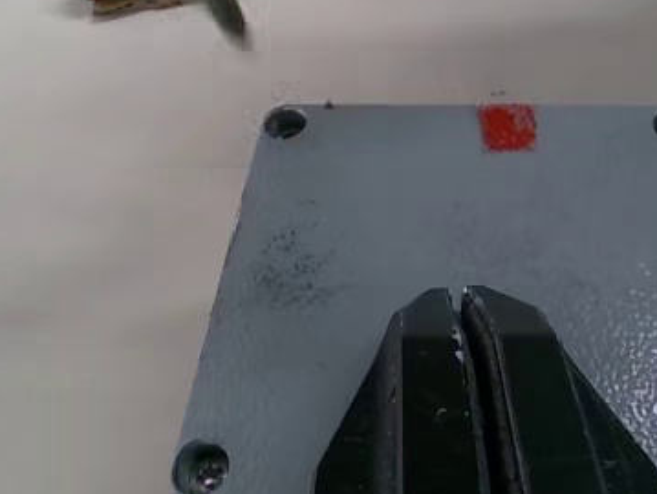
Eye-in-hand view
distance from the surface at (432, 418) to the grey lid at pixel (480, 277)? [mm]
40 mm
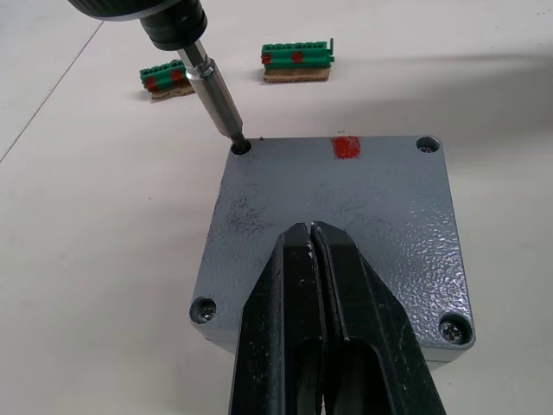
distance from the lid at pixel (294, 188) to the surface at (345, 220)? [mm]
21 mm
